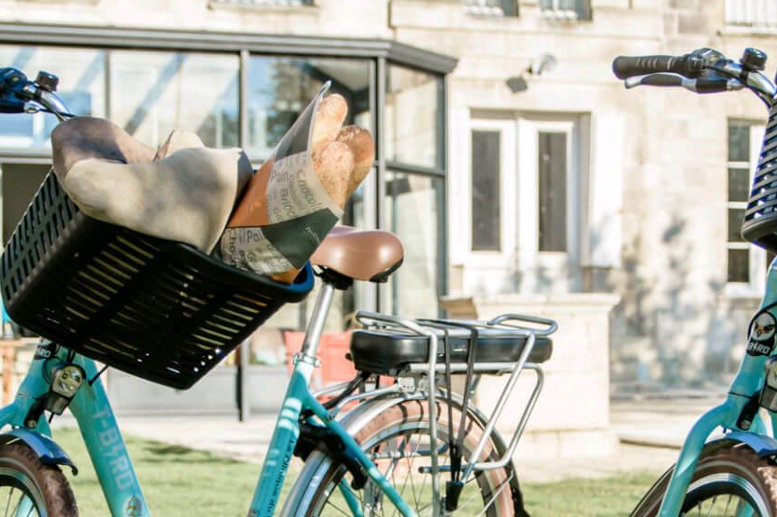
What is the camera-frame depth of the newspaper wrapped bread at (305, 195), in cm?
247.9
